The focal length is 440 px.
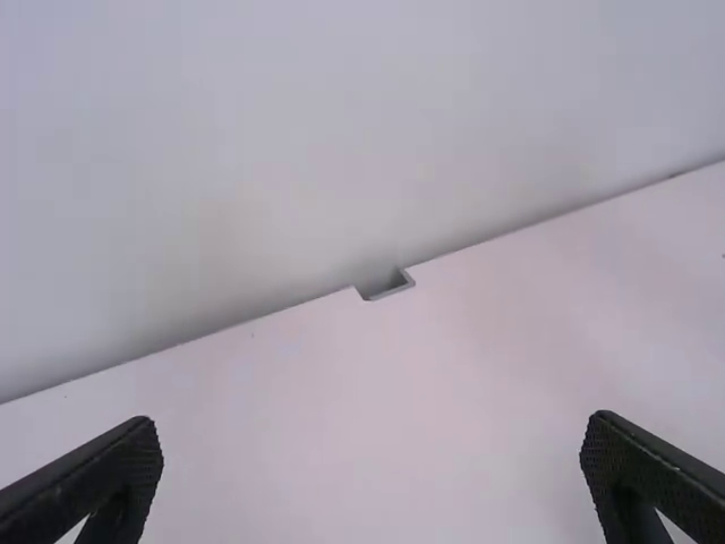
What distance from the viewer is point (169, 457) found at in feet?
1.157

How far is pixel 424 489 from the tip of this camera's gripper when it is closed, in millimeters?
277

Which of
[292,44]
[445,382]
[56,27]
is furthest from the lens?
[445,382]

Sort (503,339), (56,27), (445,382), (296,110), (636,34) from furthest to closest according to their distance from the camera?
(636,34) → (503,339) → (445,382) → (296,110) → (56,27)

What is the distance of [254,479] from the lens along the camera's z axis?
1.118 ft

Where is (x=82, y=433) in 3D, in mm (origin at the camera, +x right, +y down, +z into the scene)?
(-244, 132, 368)

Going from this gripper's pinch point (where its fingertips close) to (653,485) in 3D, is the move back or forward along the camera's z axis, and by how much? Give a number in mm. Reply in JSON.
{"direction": "back", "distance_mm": 21}

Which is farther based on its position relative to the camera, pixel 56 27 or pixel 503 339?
pixel 503 339

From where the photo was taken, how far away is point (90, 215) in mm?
353

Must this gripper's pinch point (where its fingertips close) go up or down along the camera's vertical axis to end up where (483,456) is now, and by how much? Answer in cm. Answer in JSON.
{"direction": "down", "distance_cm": 11.1}

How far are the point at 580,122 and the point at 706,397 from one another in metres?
0.341

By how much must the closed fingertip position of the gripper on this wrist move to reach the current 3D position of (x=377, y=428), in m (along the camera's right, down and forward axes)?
(0.004, 0.095, 0.280)

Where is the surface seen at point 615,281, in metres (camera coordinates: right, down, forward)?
(0.288, 0.006, 0.519)

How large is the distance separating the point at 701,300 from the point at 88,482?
596 millimetres

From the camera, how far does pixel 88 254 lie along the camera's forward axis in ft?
1.217

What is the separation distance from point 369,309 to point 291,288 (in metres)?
0.092

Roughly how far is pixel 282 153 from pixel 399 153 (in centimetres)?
12.4

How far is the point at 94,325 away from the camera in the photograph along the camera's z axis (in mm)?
413

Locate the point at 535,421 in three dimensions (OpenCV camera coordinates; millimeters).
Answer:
(141, 125, 381)

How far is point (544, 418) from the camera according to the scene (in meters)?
0.383

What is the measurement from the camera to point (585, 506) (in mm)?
328

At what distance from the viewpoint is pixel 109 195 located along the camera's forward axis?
351 mm

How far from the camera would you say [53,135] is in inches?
12.18

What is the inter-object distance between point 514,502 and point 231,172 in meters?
0.352

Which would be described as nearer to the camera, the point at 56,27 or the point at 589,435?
the point at 589,435

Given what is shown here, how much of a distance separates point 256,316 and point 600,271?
411 mm

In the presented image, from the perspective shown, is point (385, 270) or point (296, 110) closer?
point (296, 110)
